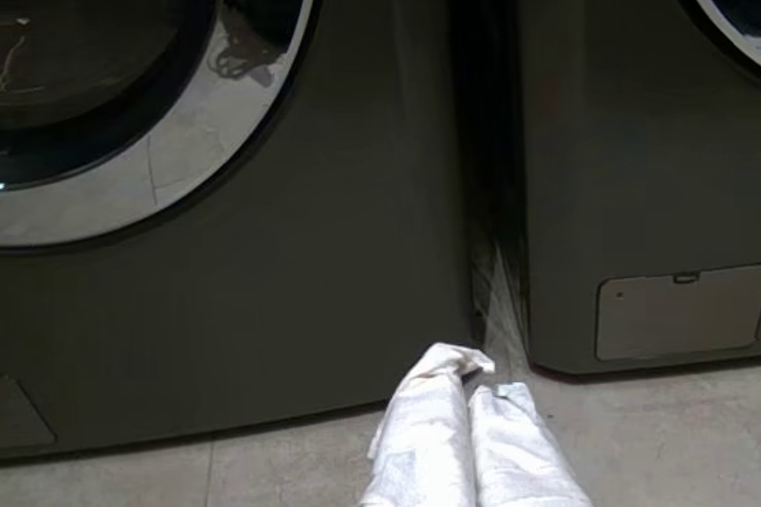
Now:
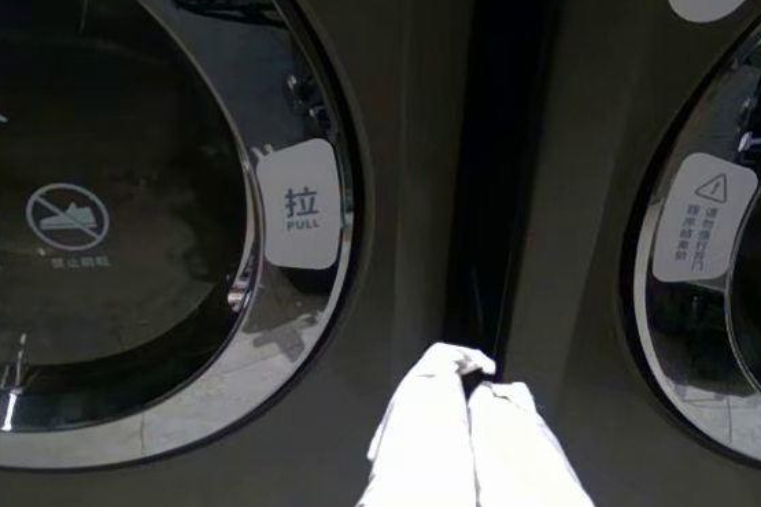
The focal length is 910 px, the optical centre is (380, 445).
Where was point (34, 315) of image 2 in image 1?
[7, 23]
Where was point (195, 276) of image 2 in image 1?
out of view
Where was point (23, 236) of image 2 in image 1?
out of view
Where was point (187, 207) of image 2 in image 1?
out of view
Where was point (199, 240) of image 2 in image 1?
out of view
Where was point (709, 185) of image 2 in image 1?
out of view
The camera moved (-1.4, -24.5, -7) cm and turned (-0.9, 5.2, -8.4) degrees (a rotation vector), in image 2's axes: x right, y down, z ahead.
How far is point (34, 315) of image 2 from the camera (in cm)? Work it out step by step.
Match in image 1: (7, 23)
Lens distortion: small
Without the rotation = (7, 23) rotated by (0.9, -5.2, 8.4) degrees = (-25, -70)
Parallax in y = -70 − 315 = -385 px
Pixels from centre = -70 − 445 = -515 px
Depth = (focal length × move down − pixels from centre × move ahead) ÷ parallax = (910 × (-24.5) − (-515) × (-7)) ÷ (-385) = (-22295 − 3605) ÷ (-385) = -25900 ÷ (-385) = 67.3 cm
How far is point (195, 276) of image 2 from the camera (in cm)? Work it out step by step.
Match in image 1: out of view, so can't triangulate
Depth ≈ 65.4 cm
